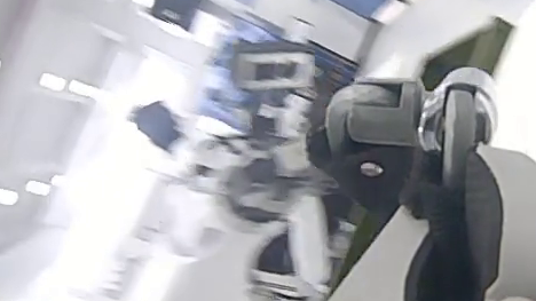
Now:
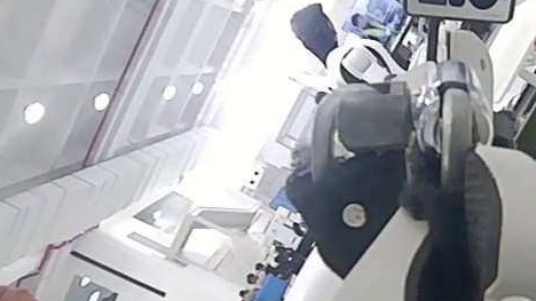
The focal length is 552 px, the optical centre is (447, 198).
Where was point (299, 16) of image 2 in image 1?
[138, 111]
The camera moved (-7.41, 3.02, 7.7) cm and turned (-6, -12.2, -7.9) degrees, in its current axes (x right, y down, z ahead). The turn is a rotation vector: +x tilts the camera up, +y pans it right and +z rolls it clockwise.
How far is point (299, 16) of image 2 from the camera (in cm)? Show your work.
Match in image 1: (138, 111)
Lens distortion: too large to triangulate
Estimated depth ≈ 238.8 cm
